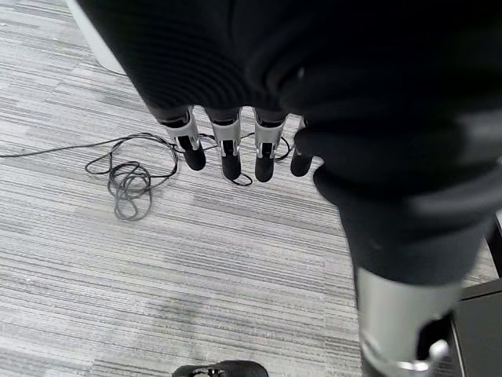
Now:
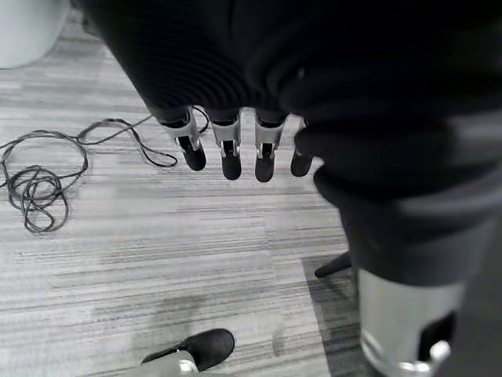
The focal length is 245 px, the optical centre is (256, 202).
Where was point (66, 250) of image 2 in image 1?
[139, 241]
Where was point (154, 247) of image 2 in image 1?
[212, 259]
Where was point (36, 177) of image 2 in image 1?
[134, 172]
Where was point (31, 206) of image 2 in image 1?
[123, 196]
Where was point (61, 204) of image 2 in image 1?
[147, 199]
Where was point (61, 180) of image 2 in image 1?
[152, 178]
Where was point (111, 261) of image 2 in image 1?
[174, 261]
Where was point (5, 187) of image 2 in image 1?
[107, 174]
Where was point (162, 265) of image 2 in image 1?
[216, 279]
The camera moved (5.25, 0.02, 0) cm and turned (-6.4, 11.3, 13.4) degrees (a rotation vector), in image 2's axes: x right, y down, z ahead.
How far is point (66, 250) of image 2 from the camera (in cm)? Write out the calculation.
Match in image 1: (139, 241)
Lens distortion: small
Corrected for the turn = (139, 241) rotated by (6.4, -11.3, -13.4) degrees = (87, 251)
Parallax in x = 87 - 66 = 21 px
Pixels from centre = 87 - 256 = -169 px
Depth = (focal length * move right - pixels from centre * move ahead) / parallax = (245 * 5.25 - (-169) * 0) / 21 = (1286.25 - 0) / 21 = 1286.25 / 21 = 61.2 cm
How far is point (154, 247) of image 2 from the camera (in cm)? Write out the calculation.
Match in image 1: (212, 259)
Lens distortion: small
Corrected for the turn = (212, 259) rotated by (6.4, -11.3, -13.4) degrees = (174, 248)
Parallax in x = 174 - 154 = 20 px
Pixels from centre = 174 - 256 = -82 px
Depth = (focal length * move right - pixels from centre * move ahead) / parallax = (245 * 5.25 - (-82) * 0) / 20 = (1286.25 - 0) / 20 = 1286.25 / 20 = 64.3 cm
